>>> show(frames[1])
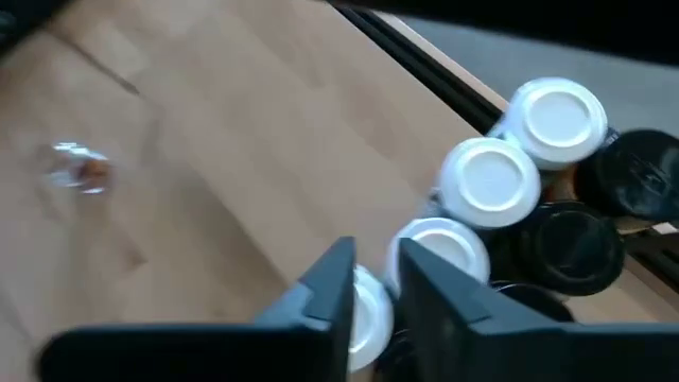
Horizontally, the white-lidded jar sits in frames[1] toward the right.
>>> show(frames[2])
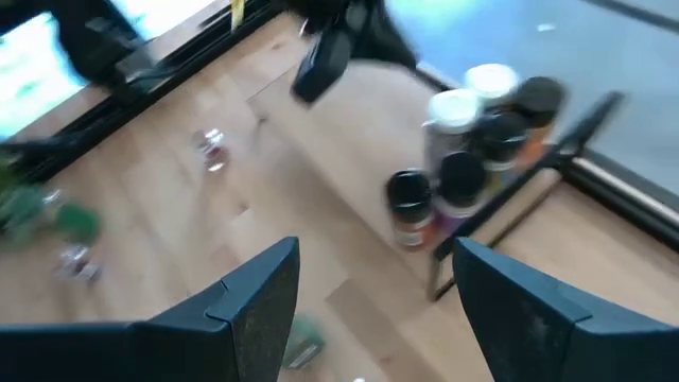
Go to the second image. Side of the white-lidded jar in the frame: right.
